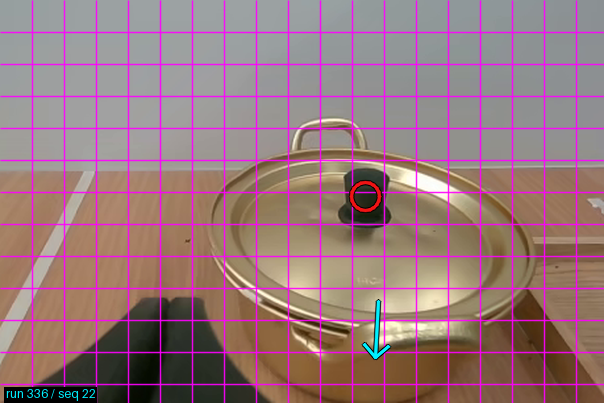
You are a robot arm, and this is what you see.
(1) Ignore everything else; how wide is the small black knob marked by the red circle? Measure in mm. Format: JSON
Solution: {"value_mm": 21}
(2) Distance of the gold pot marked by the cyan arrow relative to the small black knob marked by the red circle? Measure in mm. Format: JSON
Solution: {"value_mm": 81}
